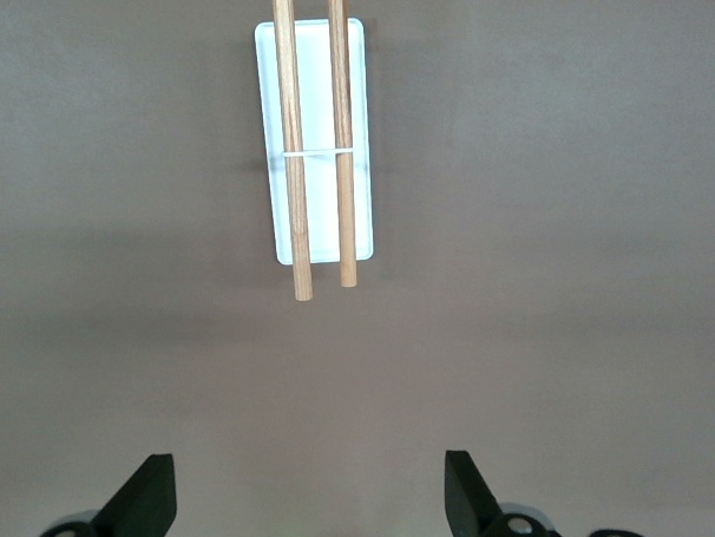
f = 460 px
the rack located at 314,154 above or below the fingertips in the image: above
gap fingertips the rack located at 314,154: 0.252 m
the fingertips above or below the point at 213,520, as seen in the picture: above
